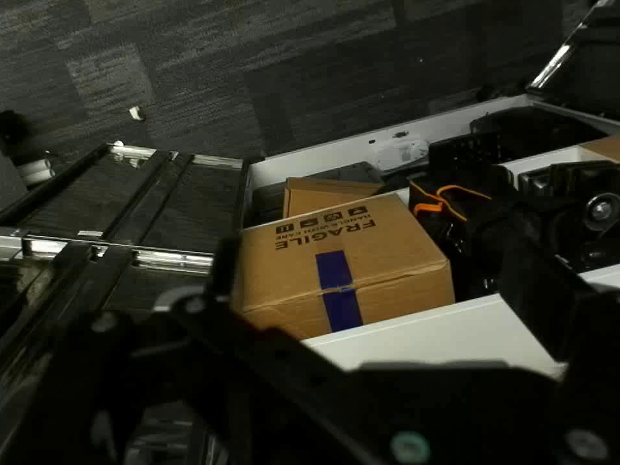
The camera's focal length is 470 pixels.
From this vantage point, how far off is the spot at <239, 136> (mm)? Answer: 1560 millimeters.
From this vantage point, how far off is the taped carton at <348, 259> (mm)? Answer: 795 millimeters.
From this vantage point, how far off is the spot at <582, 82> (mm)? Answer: 1306 millimeters.
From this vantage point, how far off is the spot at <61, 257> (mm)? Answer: 728 millimeters.
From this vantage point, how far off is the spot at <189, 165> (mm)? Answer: 1299 millimeters.
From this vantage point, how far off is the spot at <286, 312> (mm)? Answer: 729 millimeters.
